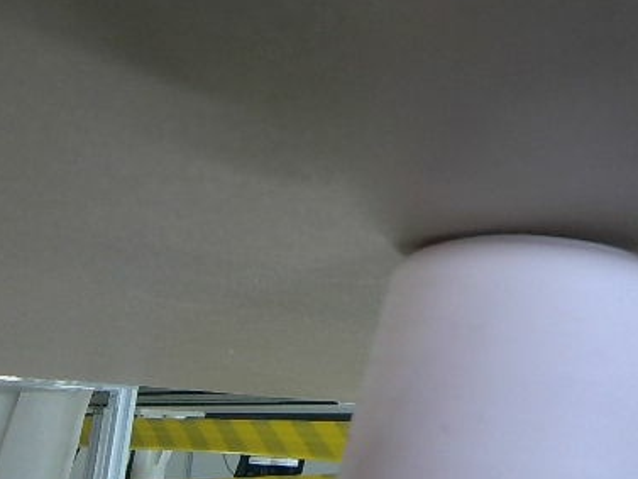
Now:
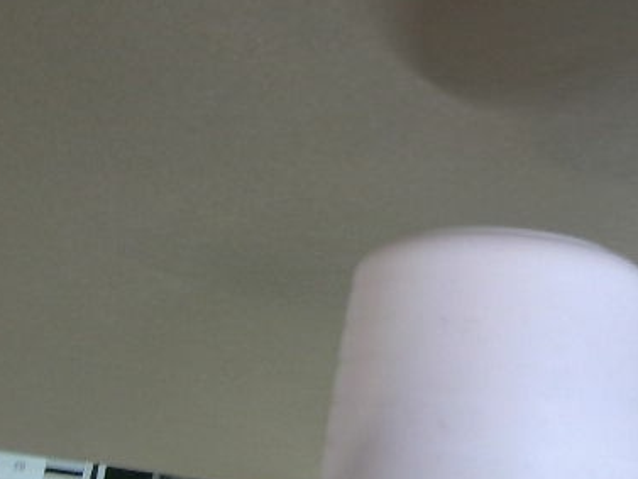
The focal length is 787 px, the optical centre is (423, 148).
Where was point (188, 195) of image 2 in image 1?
[197, 257]
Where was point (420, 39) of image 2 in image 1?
[525, 151]
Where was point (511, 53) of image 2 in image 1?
out of view
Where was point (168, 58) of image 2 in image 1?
[152, 161]
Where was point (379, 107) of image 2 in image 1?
[452, 203]
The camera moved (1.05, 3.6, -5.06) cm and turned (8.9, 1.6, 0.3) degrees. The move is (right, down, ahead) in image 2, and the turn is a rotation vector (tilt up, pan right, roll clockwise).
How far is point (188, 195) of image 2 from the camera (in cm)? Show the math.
In image 1: (197, 257)
Lens distortion: small
Without the rotation = (197, 257) rotated by (-8.9, -1.6, -0.3) degrees = (166, 388)
Parallax in y = 388 - 195 = 193 px
Pixels from centre = 388 - 148 = 240 px
Depth = (focal length × move down - pixels from centre × move ahead) / parallax = (787 × 3.6 - 240 × (-5.06)) / 193 = (2833.2 - (-1214.4)) / 193 = 4047.6 / 193 = 21.0 cm
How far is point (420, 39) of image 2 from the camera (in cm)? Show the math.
In image 1: (525, 151)
Lens distortion: small
Without the rotation = (525, 151) rotated by (-8.9, -1.6, -0.3) degrees = (504, 274)
Parallax in y = 274 - 39 = 235 px
Pixels from centre = 274 - 148 = 126 px
Depth = (focal length × move down - pixels from centre × move ahead) / parallax = (787 × 3.6 - 126 × (-5.06)) / 235 = (2833.2 - (-637.56)) / 235 = 3470.76 / 235 = 14.8 cm
